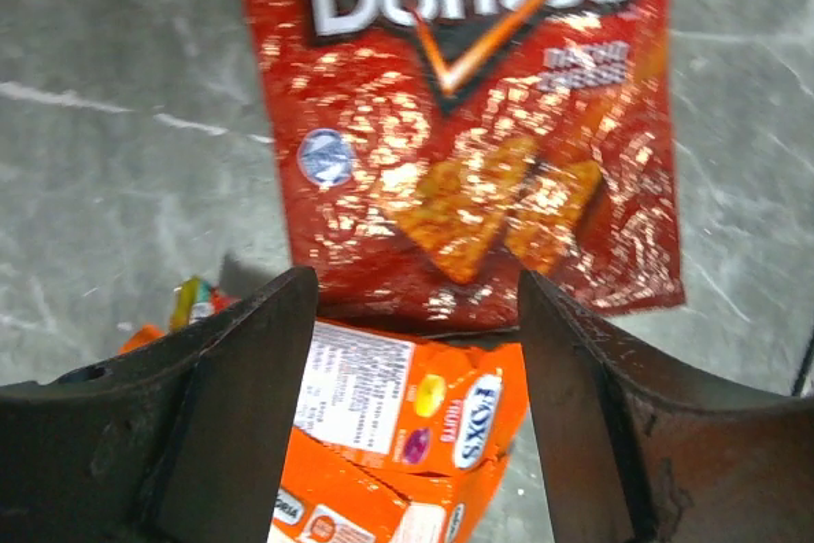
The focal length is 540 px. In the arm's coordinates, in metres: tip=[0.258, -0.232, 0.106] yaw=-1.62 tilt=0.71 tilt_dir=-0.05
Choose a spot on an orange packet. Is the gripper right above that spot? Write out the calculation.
Orange packet: pixel (448, 503)
Spot straight below the gripper: (443, 232)
Gap right in the image ≈ 0.003 m
Gap up in the image ≈ -0.119 m
Image right, in the arm's axes = (cos(yaw), sin(yaw)) = (cos(-1.62), sin(-1.62)) = (-0.049, -0.999)
Image up, in the arm's axes = (-sin(yaw), cos(yaw)) = (0.999, -0.049)
Move = gap right × image right + gap up × image up = 0.003 × (-0.049, -0.999) + (-0.119) × (0.999, -0.049) = (-0.119, 0.003) m
Target = tip + move = (0.258, -0.232) + (-0.119, 0.003) = (0.139, -0.229) m
Distance to move = √((-0.119)² + 0.003²) = 0.119 m
Lined up (within 0.02 m)? 0.119 ≥ 0.02, so no
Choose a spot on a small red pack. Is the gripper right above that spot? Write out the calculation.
Small red pack: pixel (461, 43)
Spot straight below the gripper: (443, 232)
Gap right in the image ≈ 0.007 m
Gap up in the image ≈ 0.077 m
Image right, in the arm's axes = (cos(yaw), sin(yaw)) = (cos(-1.62), sin(-1.62)) = (-0.049, -0.999)
Image up, in the arm's axes = (-sin(yaw), cos(yaw)) = (0.999, -0.049)
Move = gap right × image right + gap up × image up = 0.007 × (-0.049, -0.999) + 0.077 × (0.999, -0.049) = (0.077, -0.011) m
Target = tip + move = (0.258, -0.232) + (0.077, -0.011) = (0.335, -0.243) m
Distance to move = √(0.077² + (-0.011)²) = 0.078 m
Lined up (within 0.02 m)? 0.078 ≥ 0.02, so no
